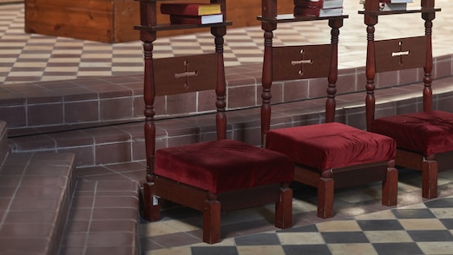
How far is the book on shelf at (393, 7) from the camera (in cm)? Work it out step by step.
Opposite edges: (379, 7), (407, 7)
True size ≈ 15.5 cm
Apparent size = 407 − 379 = 28 px
Focal length ≈ 980 px
Distance = focal length × true size / apparent size = 980 × 15.5 / 28 = 542.5 cm
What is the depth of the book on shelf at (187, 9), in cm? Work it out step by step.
Opposite edges: (160, 9), (221, 9)
True size ≈ 30.1 cm
Apparent size = 221 − 160 = 61 px
Distance = focal length × true size / apparent size = 980 × 30.1 / 61 = 483.6 cm
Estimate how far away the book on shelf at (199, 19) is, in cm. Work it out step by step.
Opposite edges: (170, 20), (223, 18)
True size ≈ 26.7 cm
Apparent size = √((223 − 170)² + (20 − 18)²) = 53 px
Distance = focal length × true size / apparent size = 980 × 26.7 / 53 = 493.7 cm
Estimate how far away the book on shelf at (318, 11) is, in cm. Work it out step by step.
Opposite edges: (293, 11), (342, 13)
True size ≈ 26.7 cm
Apparent size = √((342 − 293)² + (13 − 11)²) = 49 px
Distance = focal length × true size / apparent size = 980 × 26.7 / 49 = 534.0 cm
